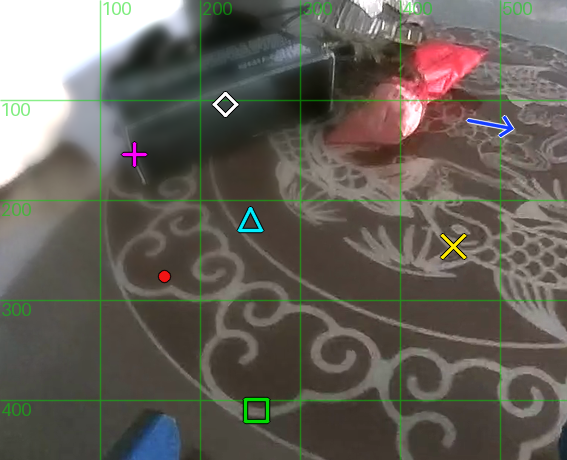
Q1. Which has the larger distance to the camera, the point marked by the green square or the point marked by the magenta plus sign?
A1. The point marked by the magenta plus sign.

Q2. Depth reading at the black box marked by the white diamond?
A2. 21.6 cm.

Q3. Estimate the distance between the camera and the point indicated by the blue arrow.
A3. 22.4 cm.

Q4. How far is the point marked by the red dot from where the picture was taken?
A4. 18.1 cm.

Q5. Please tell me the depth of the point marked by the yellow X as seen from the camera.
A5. 17.1 cm.

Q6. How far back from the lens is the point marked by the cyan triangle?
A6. 19.6 cm.

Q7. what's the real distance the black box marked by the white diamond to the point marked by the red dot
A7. 8.8 cm.

